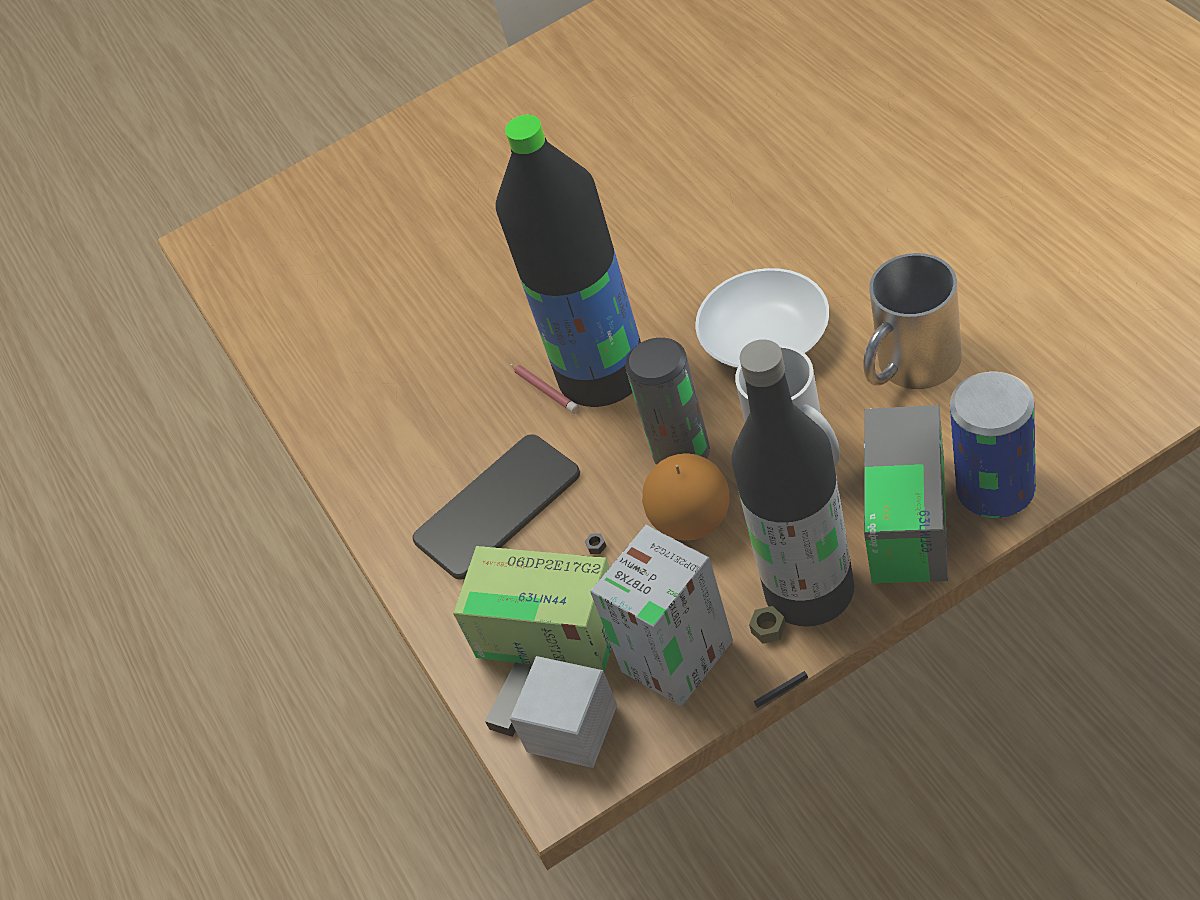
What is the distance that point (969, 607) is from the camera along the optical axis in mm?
2413

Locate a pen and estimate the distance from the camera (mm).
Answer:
(545, 388), 1607 mm

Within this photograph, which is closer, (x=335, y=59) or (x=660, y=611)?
(x=660, y=611)

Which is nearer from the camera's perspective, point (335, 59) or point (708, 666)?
point (708, 666)

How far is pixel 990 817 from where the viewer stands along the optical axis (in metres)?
2.214

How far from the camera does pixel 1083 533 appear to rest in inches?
96.40

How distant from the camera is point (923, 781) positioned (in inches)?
89.15

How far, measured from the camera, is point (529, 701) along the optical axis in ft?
4.386

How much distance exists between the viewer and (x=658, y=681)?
1362 millimetres

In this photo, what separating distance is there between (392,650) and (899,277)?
1.304 metres

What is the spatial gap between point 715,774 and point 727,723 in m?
1.009

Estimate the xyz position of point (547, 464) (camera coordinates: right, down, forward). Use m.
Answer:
(-0.048, 0.013, 1.549)

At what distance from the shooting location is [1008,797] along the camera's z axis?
2225 millimetres

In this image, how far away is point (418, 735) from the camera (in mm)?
2476

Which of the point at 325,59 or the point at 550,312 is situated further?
the point at 325,59

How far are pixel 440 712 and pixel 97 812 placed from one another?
536mm

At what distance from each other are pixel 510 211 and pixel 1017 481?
477 mm

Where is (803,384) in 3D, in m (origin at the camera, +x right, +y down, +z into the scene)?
(0.178, -0.057, 1.472)

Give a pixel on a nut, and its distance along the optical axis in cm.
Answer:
[595, 539], 149.1 cm
